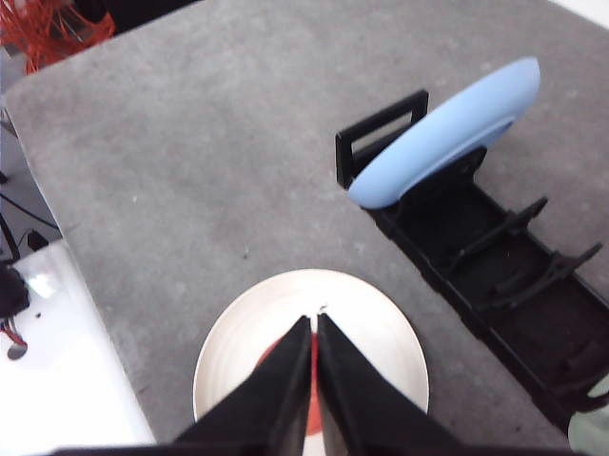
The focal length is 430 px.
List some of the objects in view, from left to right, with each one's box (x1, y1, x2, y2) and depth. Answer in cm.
1. white plate: [193, 270, 429, 456]; 41.9 cm
2. black dish rack: [336, 90, 609, 433]; 41.4 cm
3. blue plate: [348, 57, 540, 209]; 32.1 cm

